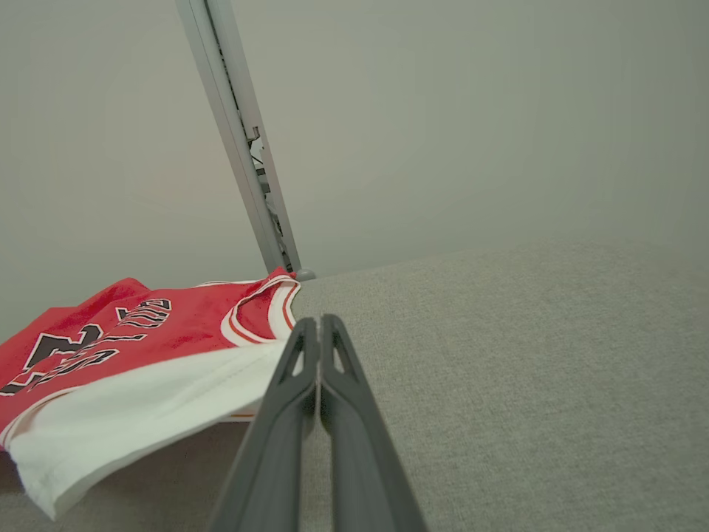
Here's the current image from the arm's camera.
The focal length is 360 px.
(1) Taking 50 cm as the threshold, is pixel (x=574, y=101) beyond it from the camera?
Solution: Yes.
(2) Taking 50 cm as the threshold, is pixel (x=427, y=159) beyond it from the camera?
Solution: Yes.
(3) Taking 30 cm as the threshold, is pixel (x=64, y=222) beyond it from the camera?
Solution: Yes.
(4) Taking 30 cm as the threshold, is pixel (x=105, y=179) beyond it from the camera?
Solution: Yes.
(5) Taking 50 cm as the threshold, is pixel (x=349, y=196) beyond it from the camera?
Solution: Yes.
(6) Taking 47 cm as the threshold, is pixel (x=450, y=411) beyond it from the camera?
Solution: No.
